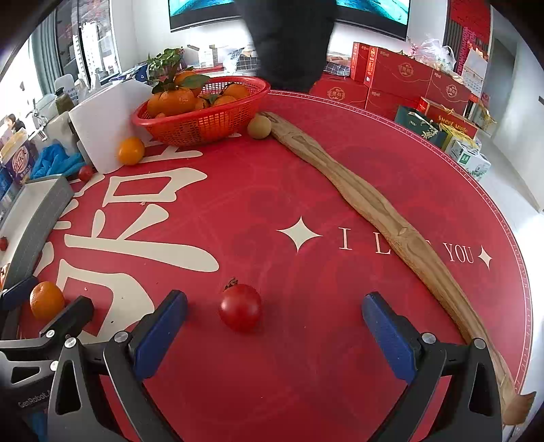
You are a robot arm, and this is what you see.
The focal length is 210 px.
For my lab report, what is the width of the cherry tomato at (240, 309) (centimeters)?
2.0 cm wide.

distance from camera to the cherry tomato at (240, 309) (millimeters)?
Approximately 92 mm.

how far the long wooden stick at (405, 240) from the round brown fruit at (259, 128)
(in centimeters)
I'd say 17.1 cm.

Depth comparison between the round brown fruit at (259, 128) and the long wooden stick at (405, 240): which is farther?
That would be the round brown fruit.

